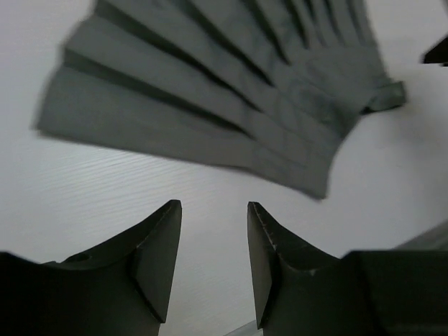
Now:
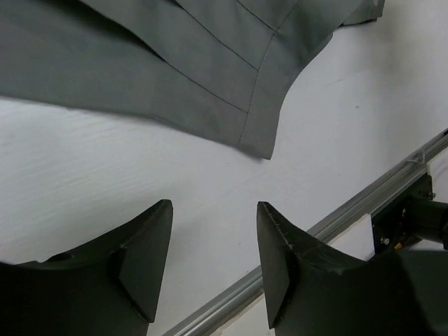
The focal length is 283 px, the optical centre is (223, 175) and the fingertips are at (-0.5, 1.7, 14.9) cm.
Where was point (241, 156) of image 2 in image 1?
[305, 197]
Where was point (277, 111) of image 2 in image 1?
[326, 167]
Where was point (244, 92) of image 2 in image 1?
[303, 156]
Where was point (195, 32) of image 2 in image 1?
[271, 124]
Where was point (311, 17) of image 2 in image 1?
[343, 109]
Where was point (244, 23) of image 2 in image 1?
[299, 117]
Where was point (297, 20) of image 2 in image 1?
[334, 112]
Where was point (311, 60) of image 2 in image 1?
[347, 134]
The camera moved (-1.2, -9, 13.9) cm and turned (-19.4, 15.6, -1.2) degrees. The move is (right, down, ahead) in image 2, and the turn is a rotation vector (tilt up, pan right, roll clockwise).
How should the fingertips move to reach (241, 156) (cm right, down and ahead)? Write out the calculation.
Match in image 1: (305, 197)
Lens distortion: small
With the camera's turn undone = (305, 197) rotated by (19.4, -15.6, 1.2) degrees = (227, 101)
Parallax in y = 101 − 156 = -55 px
Pixels from centre = 101 − 175 = -74 px
Depth = (focal length × move down − pixels from centre × move ahead) / parallax = (283 × (-9) − (-74) × 13.9) / (-55) = (-2547 − (-1028.6)) / (-55) = -1518.4 / (-55) = 27.6 cm
Right of the camera = (x − centre x) × depth / focal length = (241 − 223) × 27.6 / 283 = 1.8 cm
Down from the camera = (y − centre y) × depth / focal length = (156 − 175) × 27.6 / 283 = -1.9 cm
From the fingertips = (right, down, depth) − fingertips = (1.8, -1.9, 27.6) − (-0.5, 1.7, 14.9) = (2.3, -3.6, 12.7) cm
Would closing now pinch that exact spot? no
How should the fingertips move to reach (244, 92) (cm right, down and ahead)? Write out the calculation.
Match in image 1: (303, 156)
Lens distortion: small
With the camera's turn undone = (303, 156) rotated by (19.4, -15.6, 1.2) degrees = (228, 57)
Parallax in y = 57 − 92 = -35 px
Pixels from centre = 57 − 175 = -118 px
Depth = (focal length × move down − pixels from centre × move ahead) / parallax = (283 × (-9) − (-118) × 13.9) / (-35) = (-2547 − (-1640.2)) / (-35) = -906.8 / (-35) = 25.9 cm
Right of the camera = (x − centre x) × depth / focal length = (244 − 223) × 25.9 / 283 = 1.9 cm
Down from the camera = (y − centre y) × depth / focal length = (92 − 175) × 25.9 / 283 = -7.6 cm
From the fingertips = (right, down, depth) − fingertips = (1.9, -7.6, 25.9) − (-0.5, 1.7, 14.9) = (2.4, -9.3, 11.0) cm
Would closing now pinch that exact spot? no
